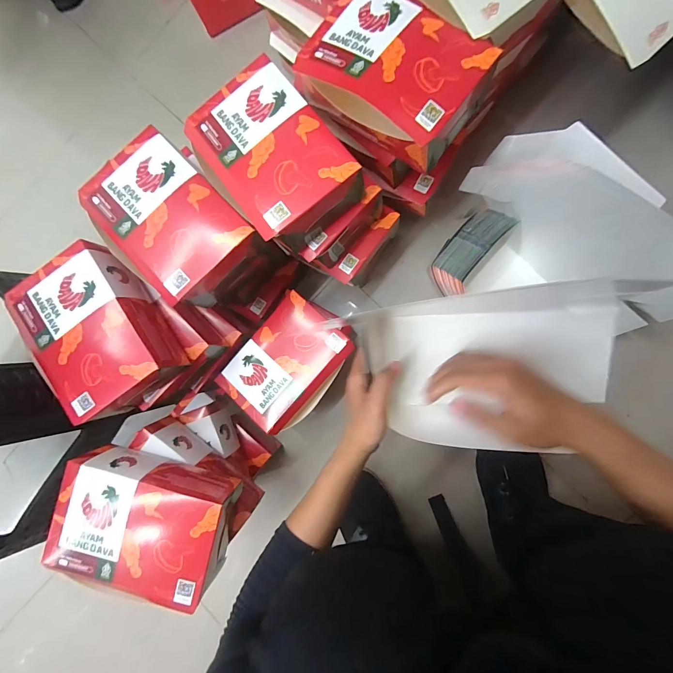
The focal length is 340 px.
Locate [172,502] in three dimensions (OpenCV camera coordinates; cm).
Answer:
(-16.8, 17.0, 35.0)

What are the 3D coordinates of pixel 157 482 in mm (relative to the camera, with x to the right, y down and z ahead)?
(-187, 153, 357)

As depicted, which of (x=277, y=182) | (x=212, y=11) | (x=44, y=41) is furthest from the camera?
(x=44, y=41)

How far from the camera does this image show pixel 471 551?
52.9 centimetres

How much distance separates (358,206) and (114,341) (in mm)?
308

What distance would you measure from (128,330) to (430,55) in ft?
1.34

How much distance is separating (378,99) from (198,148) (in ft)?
0.65

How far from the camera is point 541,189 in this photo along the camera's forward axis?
0.42 meters

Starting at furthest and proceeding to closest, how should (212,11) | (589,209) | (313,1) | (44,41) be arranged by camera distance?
1. (44,41)
2. (212,11)
3. (313,1)
4. (589,209)

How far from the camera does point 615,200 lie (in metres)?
0.38

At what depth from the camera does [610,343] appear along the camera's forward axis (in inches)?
13.07

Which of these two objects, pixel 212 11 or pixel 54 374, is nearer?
pixel 54 374

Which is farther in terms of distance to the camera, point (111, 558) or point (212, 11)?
point (212, 11)

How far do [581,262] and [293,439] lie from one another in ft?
1.72

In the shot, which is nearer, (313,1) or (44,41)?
(313,1)

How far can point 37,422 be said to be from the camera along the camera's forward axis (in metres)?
0.40

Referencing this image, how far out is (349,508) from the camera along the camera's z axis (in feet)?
1.80

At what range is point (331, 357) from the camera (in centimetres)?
46.8

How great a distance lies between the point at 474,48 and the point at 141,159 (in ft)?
1.18

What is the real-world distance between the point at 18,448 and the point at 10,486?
74 mm

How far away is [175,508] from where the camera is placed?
0.35 meters

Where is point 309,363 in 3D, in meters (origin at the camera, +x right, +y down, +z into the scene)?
(-0.037, 0.037, 0.466)

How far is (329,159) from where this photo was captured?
34.4 centimetres
